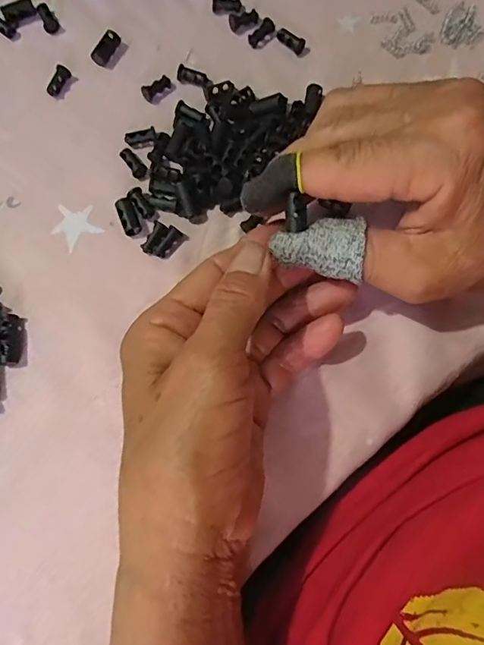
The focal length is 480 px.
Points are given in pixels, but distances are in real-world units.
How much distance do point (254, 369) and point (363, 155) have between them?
0.101 meters

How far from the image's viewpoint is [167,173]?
0.833 ft

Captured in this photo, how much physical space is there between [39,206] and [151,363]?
0.423 ft

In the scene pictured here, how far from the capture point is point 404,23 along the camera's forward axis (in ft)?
0.911

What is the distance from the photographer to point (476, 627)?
0.144 m

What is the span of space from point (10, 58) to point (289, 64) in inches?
6.21

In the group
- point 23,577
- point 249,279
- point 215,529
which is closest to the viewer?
point 215,529

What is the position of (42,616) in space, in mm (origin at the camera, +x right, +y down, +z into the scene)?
(-88, 129, 211)

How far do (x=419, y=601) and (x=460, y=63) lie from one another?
271mm

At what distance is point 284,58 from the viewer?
27.3 centimetres

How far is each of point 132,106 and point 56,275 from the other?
0.103 metres

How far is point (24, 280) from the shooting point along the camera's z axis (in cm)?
24.5

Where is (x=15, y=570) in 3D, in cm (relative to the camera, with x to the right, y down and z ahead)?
(-10.1, 11.0, 21.5)

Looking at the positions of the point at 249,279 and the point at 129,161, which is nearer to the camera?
the point at 249,279

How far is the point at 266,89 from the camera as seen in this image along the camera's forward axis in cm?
26.6

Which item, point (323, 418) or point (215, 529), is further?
point (323, 418)

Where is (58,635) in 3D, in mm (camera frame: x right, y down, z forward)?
(-80, 136, 209)

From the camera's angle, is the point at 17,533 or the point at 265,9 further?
the point at 265,9

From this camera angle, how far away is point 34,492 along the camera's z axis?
22.1cm

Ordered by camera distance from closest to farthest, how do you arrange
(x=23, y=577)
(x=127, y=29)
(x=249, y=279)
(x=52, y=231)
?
(x=249, y=279) → (x=23, y=577) → (x=52, y=231) → (x=127, y=29)

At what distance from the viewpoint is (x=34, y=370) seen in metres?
0.234

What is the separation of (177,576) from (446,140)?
0.561 feet

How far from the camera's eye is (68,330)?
0.785ft
